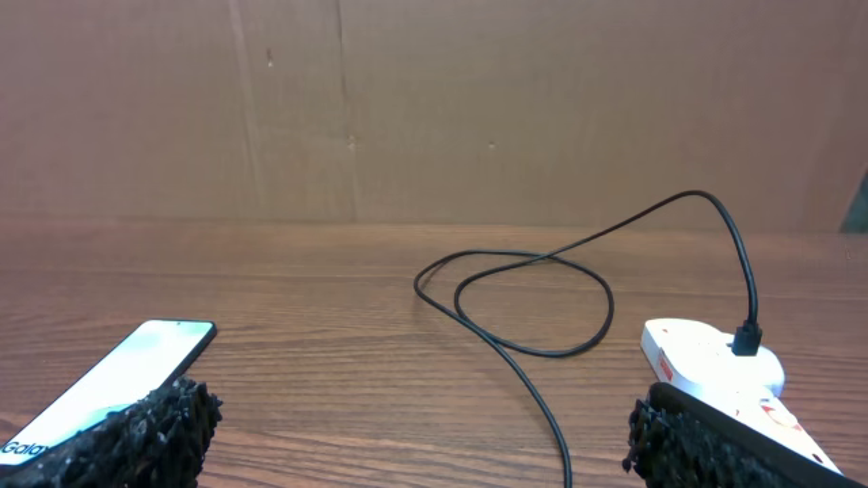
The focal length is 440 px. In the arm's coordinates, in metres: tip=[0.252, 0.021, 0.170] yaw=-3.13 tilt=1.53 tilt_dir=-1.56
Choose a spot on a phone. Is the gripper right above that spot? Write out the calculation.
Phone: pixel (158, 351)
Where the gripper would land: below the picture
Gap right in the picture: about -0.242 m
Gap up in the picture: about 0.228 m
Picture right, in the arm's axes = (cos(yaw), sin(yaw)) = (cos(-3.13), sin(-3.13)) = (-1.000, -0.012)
Picture up, in the arm's axes = (-sin(yaw), cos(yaw)) = (0.012, -1.000)
Move = gap right * picture right + gap up * picture up = -0.242 * (-1.000, -0.012) + 0.228 * (0.012, -1.000) = (0.245, -0.225) m
Goal = tip + move = (0.252, 0.021) + (0.245, -0.225) = (0.497, -0.204) m
Length of the move = sqrt(0.245^2 + (-0.225)^2) = 0.333 m
Lined up (within 0.02 m)? 0.333 >= 0.02, so no
